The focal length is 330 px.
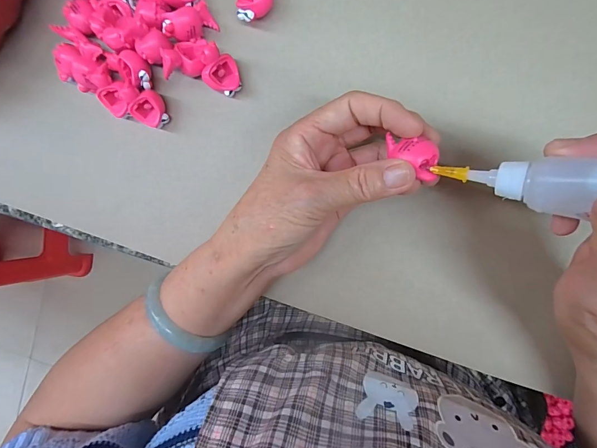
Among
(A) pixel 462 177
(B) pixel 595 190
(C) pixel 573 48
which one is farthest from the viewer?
(C) pixel 573 48

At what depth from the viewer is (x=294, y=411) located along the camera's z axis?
180 mm

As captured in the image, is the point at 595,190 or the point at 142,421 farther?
the point at 142,421

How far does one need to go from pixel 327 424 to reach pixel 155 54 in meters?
0.259

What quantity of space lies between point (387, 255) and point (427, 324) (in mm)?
61

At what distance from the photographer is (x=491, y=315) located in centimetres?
24.5

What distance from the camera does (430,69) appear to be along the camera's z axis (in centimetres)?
23.2

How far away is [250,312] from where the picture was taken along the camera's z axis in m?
0.346

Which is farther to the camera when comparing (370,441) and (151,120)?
(151,120)

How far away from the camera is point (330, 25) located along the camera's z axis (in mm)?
235

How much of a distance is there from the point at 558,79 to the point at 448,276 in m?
0.154

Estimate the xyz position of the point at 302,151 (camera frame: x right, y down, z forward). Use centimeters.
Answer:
(0.3, -4.2, 18.9)

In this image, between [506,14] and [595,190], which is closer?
[595,190]

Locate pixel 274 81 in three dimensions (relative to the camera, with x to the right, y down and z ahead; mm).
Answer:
(-18, -106, 245)

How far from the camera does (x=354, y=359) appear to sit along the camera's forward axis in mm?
216

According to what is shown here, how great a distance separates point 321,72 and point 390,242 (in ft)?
0.438

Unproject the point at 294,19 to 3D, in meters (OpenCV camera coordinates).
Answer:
(-0.003, -0.149, 0.238)

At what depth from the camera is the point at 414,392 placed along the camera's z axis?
0.666ft

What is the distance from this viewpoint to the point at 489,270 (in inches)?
9.39

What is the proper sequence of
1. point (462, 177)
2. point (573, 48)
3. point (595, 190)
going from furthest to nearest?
point (573, 48) > point (462, 177) > point (595, 190)

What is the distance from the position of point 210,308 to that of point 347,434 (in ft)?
0.347

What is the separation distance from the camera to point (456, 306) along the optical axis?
0.250 m

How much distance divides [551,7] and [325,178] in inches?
8.02
